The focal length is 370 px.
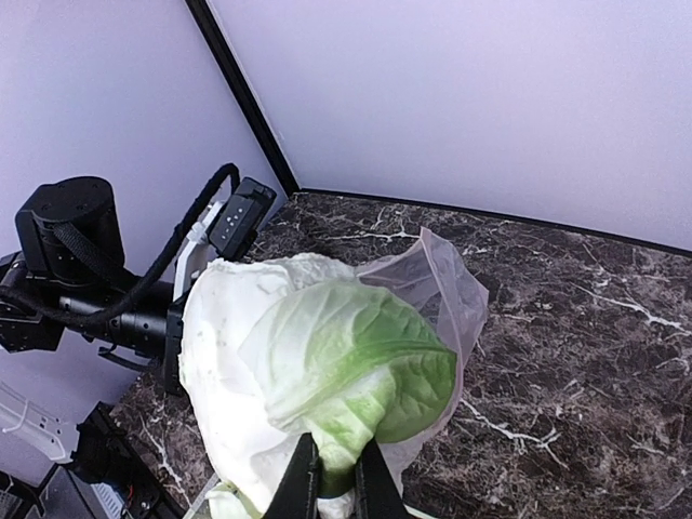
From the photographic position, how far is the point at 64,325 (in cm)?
23.6

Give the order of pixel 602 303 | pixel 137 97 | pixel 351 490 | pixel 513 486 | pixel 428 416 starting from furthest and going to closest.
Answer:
pixel 137 97, pixel 602 303, pixel 513 486, pixel 428 416, pixel 351 490

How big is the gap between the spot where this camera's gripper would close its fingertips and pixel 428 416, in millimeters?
28

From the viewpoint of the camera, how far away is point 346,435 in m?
0.08

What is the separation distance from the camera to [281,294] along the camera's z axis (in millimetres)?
108

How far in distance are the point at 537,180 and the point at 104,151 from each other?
804 mm

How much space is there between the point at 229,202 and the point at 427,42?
1.546ft

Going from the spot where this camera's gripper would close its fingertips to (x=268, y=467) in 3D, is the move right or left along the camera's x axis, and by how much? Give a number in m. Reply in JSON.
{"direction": "left", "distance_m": 0.020}

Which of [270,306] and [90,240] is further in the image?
[90,240]

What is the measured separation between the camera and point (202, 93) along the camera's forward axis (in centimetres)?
74.0

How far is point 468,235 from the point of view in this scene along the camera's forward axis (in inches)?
25.24

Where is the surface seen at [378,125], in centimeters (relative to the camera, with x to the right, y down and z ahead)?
(8.5, -26.4, 69.4)

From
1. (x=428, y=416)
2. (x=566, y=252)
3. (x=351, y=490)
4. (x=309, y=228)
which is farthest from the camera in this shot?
(x=309, y=228)

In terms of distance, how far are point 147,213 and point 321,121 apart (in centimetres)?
42.0

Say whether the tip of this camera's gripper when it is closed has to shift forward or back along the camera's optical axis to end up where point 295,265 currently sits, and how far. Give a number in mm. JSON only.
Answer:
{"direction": "forward", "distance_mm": 31}

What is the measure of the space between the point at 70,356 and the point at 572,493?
2.856ft

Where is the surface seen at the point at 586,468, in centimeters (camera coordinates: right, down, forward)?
(29.5, 24.5, 31.9)

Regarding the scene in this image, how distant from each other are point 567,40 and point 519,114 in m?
0.15

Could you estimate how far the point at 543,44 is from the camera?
1.335 ft

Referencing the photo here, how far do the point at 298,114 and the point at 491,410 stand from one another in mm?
696

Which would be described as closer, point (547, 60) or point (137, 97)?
point (547, 60)

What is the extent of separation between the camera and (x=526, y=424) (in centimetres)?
39.0

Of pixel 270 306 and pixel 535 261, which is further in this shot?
pixel 535 261

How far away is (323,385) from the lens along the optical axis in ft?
0.28

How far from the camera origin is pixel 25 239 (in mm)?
188

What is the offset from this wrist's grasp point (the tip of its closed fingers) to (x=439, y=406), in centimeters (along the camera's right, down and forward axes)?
(3.1, -0.8, 0.9)

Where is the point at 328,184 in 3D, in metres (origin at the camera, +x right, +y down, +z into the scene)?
(-0.019, -0.190, 0.915)
